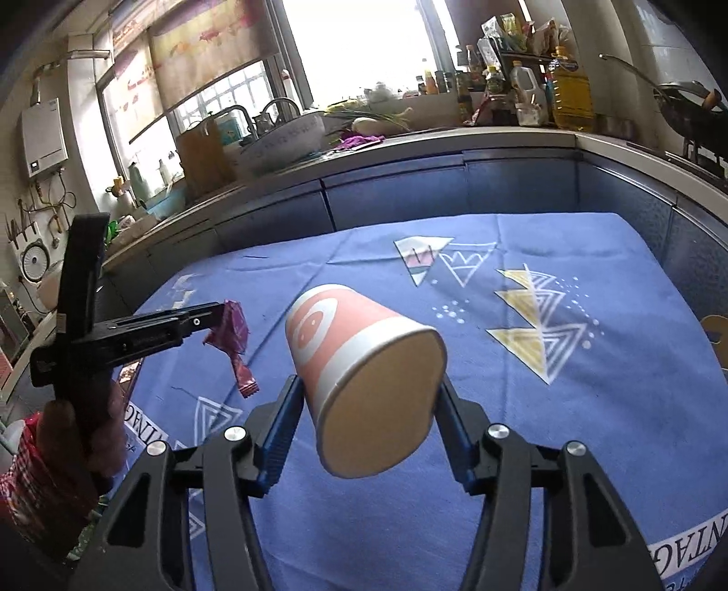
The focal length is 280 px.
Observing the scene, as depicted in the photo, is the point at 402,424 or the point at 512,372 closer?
the point at 402,424

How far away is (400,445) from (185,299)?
0.571 meters

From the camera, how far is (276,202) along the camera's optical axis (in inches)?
28.64

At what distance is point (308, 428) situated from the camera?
0.719 ft

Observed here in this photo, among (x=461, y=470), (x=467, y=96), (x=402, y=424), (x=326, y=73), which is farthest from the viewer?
(x=326, y=73)

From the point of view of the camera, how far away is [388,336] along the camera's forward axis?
3.32 inches

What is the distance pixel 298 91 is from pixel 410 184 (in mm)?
871

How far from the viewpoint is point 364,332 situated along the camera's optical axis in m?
0.091

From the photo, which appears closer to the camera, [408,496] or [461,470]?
[461,470]

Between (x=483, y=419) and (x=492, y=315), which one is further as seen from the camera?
(x=492, y=315)

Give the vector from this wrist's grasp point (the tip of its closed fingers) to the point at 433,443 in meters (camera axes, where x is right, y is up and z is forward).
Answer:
(0.047, -0.060, 0.054)

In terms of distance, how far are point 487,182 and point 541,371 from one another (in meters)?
0.642

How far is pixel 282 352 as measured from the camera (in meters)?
0.301

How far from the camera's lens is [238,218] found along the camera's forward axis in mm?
760

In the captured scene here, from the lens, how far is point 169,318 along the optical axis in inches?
6.32

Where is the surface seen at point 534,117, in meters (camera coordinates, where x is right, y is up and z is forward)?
(0.574, 0.659, 0.656)

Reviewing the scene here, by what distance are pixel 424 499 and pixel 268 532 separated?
118 mm

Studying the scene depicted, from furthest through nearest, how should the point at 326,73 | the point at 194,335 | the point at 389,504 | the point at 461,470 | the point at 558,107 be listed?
the point at 326,73, the point at 558,107, the point at 194,335, the point at 389,504, the point at 461,470

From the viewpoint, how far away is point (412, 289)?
32.5cm

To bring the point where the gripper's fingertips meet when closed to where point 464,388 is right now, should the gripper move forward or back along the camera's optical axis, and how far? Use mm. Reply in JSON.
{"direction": "forward", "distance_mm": 80}

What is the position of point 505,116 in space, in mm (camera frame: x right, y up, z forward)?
(526, 736, 774)

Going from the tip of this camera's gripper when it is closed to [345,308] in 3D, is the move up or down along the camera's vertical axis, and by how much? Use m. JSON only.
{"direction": "up", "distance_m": 0.037}

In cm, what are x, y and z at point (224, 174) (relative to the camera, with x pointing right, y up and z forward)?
(-68.5, 65.1, 110.0)

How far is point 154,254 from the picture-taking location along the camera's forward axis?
33.25 inches

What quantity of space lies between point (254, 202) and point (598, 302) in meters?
0.825

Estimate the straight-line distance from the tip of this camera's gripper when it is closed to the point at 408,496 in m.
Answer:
0.097

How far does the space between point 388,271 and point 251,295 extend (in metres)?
0.223
